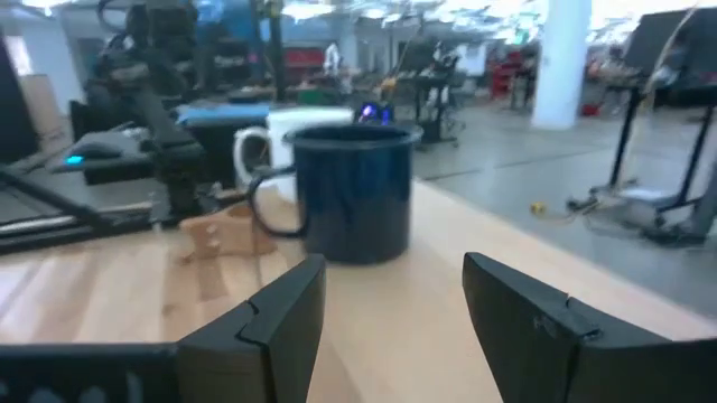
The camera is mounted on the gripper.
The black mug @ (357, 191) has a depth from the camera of 240 mm.
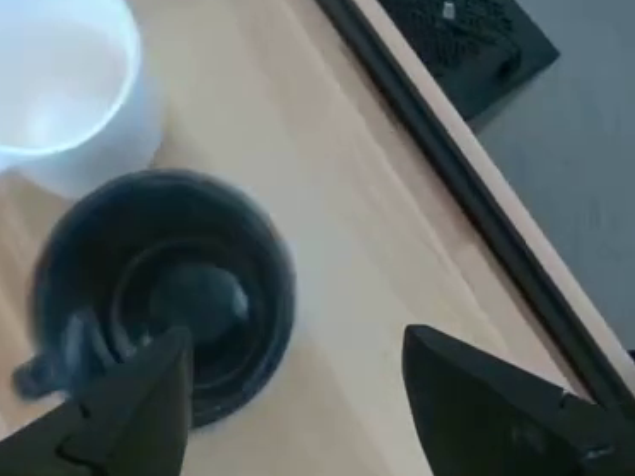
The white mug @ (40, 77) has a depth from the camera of 220 mm.
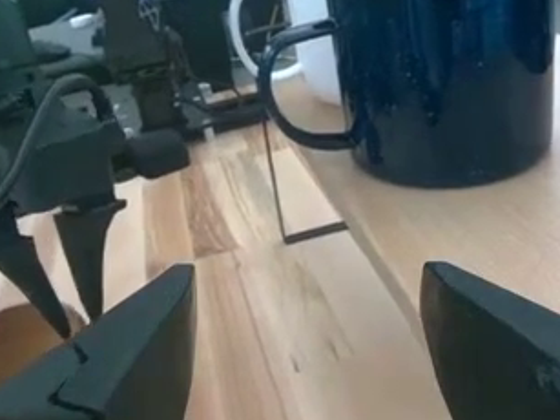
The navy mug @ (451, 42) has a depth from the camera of 213 mm.
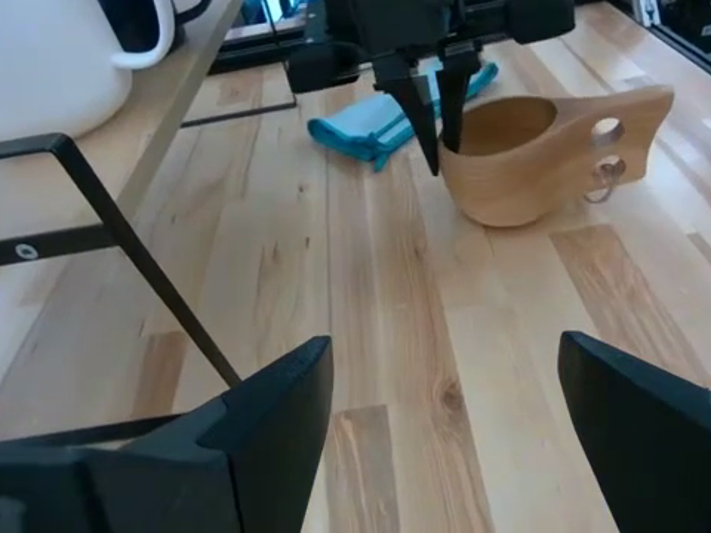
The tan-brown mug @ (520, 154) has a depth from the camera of 303 mm.
